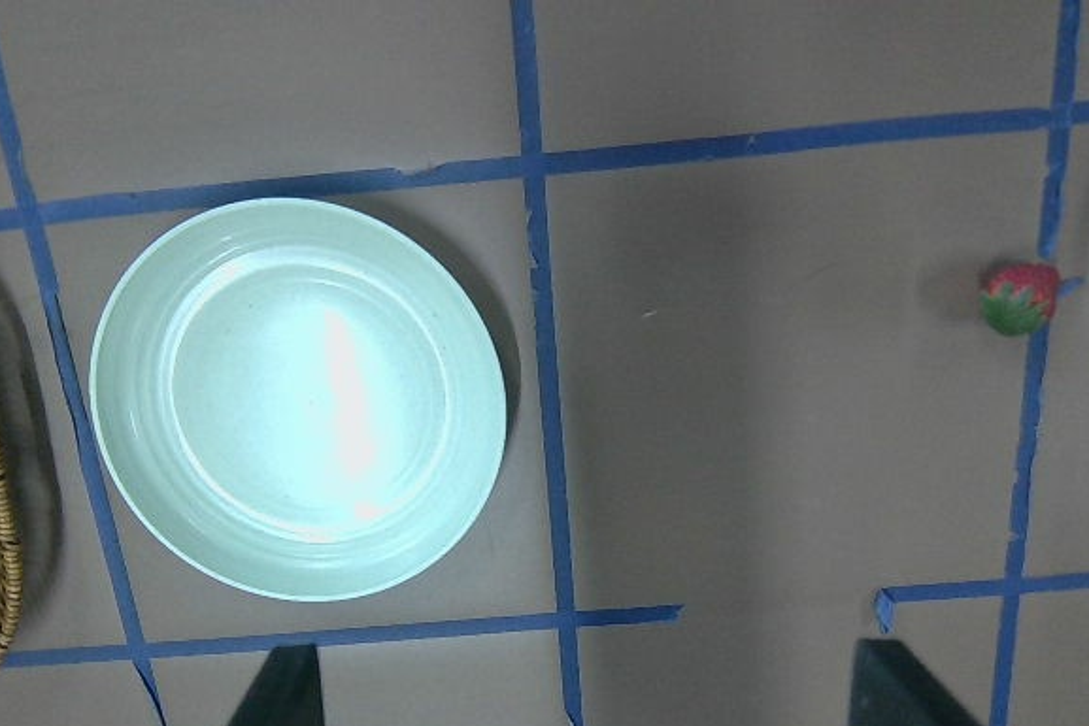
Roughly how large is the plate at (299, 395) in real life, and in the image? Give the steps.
Actual size ≈ 19.6 cm
Edge pixels: (96, 428), (498, 371)
Size in the image = √((498 − 96)² + (428 − 371)²) = 406 px
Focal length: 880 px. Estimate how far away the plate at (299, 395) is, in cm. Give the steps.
Depth = focal length × actual size ÷ size in the image = 880 × 19.6 ÷ 406 = 42.5 cm
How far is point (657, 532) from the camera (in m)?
0.46
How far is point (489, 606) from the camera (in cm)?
47.9
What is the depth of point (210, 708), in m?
0.50
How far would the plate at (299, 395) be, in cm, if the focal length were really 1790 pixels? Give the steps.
Depth = focal length × actual size ÷ size in the image = 1790 × 19.6 ÷ 406 = 86.4 cm
